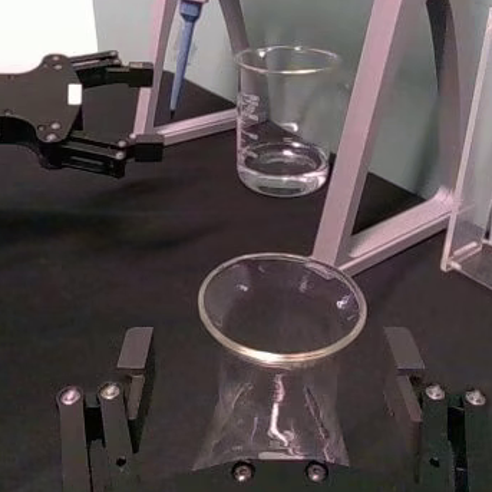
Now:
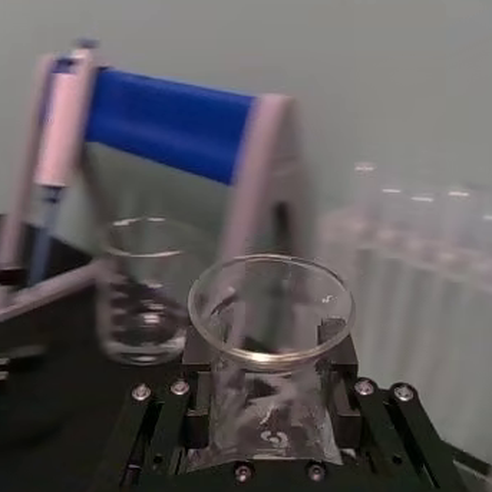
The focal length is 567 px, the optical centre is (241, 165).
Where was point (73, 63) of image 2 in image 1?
out of view
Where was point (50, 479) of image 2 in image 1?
[176, 277]
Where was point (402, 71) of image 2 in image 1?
out of view
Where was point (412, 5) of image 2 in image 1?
out of view
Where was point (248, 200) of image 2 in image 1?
out of view
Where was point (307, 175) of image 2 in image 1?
out of view
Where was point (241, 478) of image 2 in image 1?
on the gripper
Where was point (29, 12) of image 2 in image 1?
out of view
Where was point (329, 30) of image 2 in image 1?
out of view
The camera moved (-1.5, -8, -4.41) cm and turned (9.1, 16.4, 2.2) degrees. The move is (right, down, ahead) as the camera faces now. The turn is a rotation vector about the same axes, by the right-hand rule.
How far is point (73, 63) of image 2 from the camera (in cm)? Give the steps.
Same point in image 1: out of view, so can't triangulate
Depth by eye: about 51.0 cm
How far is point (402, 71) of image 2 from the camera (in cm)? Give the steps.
Same point in image 1: out of view, so can't triangulate
Depth by eye: about 43.7 cm
